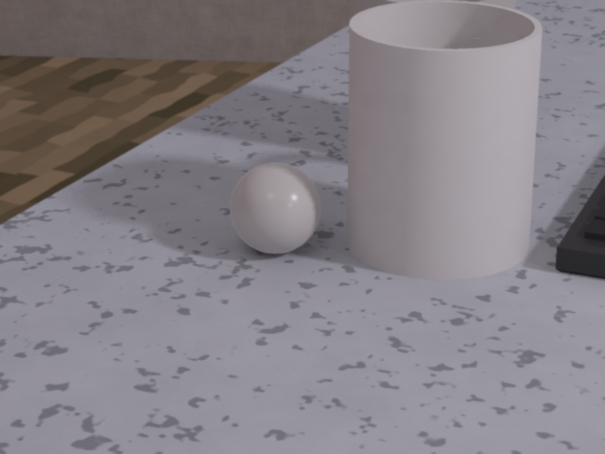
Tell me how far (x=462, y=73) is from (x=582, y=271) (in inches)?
4.08

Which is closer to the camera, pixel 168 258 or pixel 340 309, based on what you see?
pixel 340 309

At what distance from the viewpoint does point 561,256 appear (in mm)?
657

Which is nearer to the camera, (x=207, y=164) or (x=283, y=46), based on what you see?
(x=207, y=164)

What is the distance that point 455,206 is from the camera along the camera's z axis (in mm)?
642

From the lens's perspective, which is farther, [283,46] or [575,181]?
[283,46]

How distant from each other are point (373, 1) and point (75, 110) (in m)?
2.713

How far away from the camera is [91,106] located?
342.9cm

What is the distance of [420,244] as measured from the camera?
650 mm

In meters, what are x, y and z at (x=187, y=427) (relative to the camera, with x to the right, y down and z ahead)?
(-0.040, 0.070, 0.540)

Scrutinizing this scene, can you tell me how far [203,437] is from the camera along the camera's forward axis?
21.03 inches

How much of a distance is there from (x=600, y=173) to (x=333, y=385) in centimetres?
25.9

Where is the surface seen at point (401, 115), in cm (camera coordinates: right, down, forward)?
(4.1, -4.6, 63.2)

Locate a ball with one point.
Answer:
(275, 208)

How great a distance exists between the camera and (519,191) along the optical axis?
0.655 m

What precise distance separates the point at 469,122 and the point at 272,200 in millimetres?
91

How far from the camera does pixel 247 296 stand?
2.099 feet

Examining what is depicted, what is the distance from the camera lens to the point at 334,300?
25.03 inches
